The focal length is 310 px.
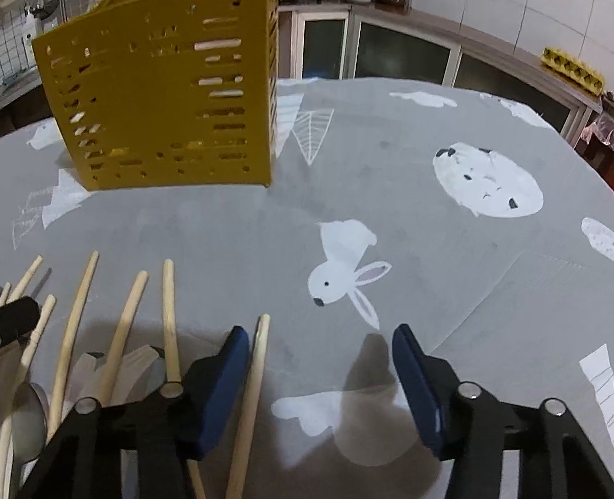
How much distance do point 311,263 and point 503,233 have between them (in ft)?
0.428

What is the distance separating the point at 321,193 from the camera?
0.625ft

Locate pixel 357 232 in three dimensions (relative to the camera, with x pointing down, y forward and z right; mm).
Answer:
(-10, 171, 28)

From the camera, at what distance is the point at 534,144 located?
26.9 centimetres

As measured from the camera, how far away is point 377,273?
0.505ft

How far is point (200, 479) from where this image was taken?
89 millimetres

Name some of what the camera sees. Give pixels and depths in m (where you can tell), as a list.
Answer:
- spoon (28, 416)
- holder (166, 94): 0.145 m

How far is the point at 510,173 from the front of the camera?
222 mm

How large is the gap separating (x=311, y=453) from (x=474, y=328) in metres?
0.097

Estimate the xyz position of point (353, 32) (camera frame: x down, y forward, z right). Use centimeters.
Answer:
(-97.6, 113.5, 20.0)

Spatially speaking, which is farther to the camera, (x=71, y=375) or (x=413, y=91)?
(x=413, y=91)

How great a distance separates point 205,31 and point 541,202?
26.8cm

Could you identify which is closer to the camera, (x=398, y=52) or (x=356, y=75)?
(x=398, y=52)

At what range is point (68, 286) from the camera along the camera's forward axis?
0.456 feet

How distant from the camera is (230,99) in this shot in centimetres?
15.3

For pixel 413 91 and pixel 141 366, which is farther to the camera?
pixel 413 91

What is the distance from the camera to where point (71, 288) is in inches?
5.45

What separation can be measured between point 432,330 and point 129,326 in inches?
5.66
